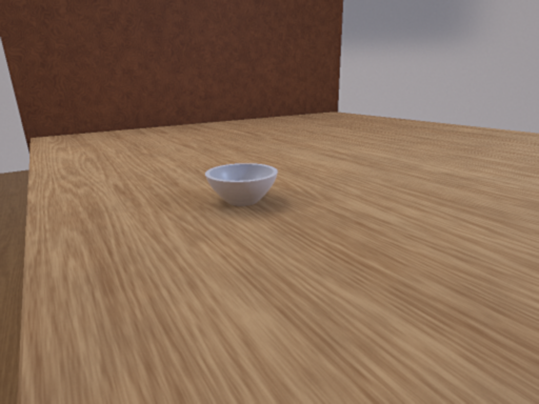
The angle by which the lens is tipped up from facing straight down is 70 degrees.
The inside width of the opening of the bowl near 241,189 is 0.072 metres.
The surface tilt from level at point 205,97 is 90 degrees.
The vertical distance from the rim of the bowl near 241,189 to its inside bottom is 0.029 metres.
